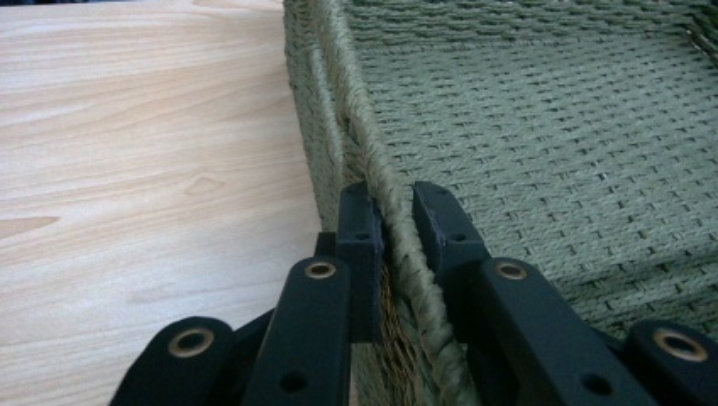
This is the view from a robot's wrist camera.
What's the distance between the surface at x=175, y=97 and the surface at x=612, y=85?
Approximately 13 inches.

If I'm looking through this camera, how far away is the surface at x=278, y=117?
I'd say 10 inches.

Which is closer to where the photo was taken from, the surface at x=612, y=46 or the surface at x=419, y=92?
The closer one is the surface at x=419, y=92.

